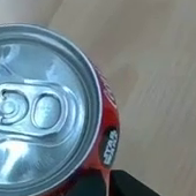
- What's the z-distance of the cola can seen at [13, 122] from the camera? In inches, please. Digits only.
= 4.3
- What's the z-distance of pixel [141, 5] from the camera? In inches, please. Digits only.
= 10.4
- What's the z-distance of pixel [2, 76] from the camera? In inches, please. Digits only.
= 4.5
